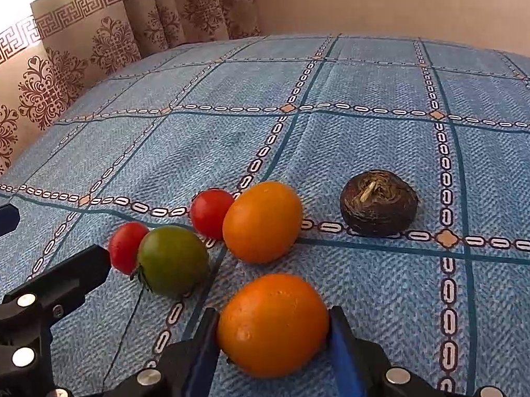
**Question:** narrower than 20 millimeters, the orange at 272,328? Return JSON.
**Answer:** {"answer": false}

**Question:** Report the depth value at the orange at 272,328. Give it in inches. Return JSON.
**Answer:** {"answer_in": 4.0}

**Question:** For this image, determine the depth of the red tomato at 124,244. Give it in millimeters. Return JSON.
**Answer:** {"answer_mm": 155}

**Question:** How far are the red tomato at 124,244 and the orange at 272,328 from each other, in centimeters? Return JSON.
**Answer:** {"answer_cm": 9.7}

